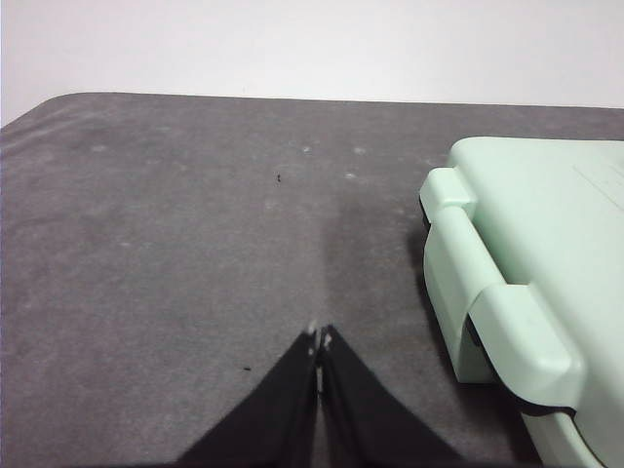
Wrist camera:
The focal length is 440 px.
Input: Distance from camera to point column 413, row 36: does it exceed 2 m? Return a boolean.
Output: False
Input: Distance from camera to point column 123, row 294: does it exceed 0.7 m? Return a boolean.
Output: False
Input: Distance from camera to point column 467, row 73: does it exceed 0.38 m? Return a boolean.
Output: True
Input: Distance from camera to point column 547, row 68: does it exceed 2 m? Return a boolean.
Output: False
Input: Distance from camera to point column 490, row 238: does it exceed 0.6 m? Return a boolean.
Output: False
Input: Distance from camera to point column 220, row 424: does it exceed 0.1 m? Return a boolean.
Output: False
